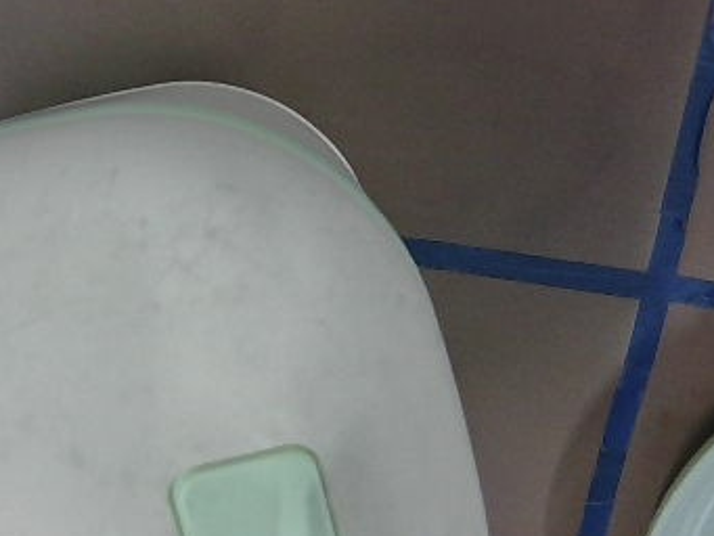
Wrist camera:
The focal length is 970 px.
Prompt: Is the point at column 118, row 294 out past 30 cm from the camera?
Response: No.

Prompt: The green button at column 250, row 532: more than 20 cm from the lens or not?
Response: No.

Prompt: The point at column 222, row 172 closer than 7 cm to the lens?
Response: No.

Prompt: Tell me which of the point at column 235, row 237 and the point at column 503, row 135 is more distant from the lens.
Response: point at column 503, row 135

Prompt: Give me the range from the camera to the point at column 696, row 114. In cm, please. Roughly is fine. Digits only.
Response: 34

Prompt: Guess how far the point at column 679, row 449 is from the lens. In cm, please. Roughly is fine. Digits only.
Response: 37

